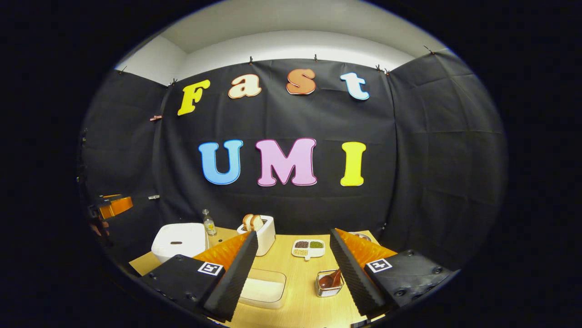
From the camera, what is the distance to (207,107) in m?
0.794

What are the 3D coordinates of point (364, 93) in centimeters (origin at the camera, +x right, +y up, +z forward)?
(51.4, 59.1, 79.3)

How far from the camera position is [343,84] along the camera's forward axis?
797 millimetres

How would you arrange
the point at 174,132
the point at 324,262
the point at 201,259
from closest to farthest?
the point at 201,259, the point at 324,262, the point at 174,132

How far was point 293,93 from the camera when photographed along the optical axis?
81.6 centimetres

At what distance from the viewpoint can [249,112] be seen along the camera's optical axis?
83.0 centimetres

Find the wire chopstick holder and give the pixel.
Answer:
(328, 285)

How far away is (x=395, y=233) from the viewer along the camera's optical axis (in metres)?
0.724

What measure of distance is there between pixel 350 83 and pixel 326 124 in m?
0.428

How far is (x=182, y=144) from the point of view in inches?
30.19

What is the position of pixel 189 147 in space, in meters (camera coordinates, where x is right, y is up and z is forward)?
(-0.682, 0.150, 0.784)

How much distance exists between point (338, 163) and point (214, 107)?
3.006 feet

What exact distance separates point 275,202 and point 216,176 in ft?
1.370

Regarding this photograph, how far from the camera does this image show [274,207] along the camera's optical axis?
857 mm

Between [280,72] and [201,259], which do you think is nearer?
[201,259]

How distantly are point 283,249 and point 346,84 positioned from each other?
47.47 inches

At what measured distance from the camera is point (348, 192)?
2.729 feet

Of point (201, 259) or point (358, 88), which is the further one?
point (358, 88)
